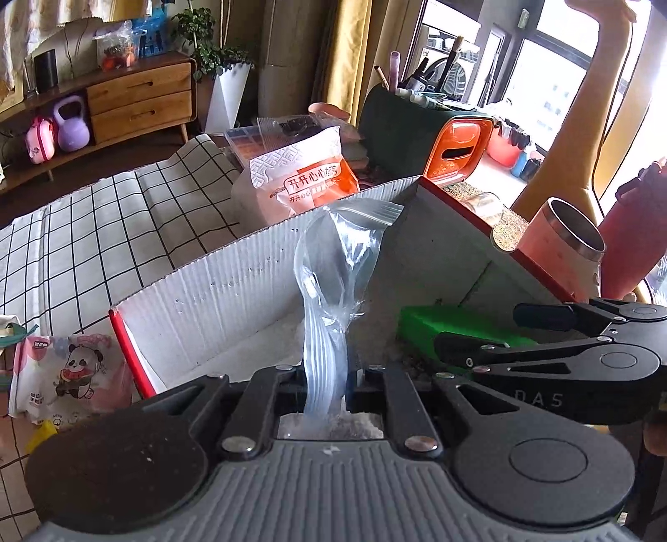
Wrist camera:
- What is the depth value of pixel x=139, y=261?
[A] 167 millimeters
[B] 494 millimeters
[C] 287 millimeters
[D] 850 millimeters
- [C] 287 millimeters
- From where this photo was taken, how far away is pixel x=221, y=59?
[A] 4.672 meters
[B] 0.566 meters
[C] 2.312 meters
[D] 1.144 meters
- [D] 1.144 meters
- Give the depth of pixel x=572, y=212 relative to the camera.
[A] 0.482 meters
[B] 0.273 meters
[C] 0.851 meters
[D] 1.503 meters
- [B] 0.273 meters
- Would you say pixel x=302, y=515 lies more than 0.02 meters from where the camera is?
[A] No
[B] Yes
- [B] Yes
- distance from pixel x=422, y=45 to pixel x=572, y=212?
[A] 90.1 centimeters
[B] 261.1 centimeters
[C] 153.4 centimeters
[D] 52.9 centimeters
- [C] 153.4 centimeters
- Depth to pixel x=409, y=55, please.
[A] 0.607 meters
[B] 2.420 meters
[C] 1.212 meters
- [C] 1.212 meters
